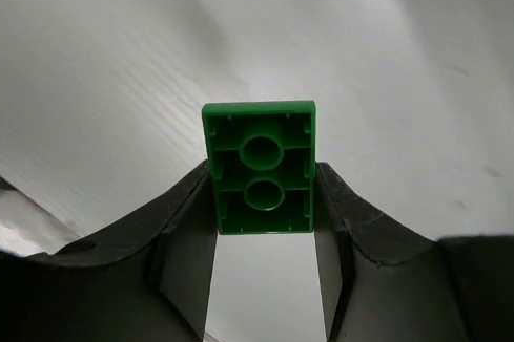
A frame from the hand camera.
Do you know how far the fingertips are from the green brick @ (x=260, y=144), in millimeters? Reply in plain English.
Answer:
Measured at the fingertips, my distance to the green brick @ (x=260, y=144) is 21 millimeters.
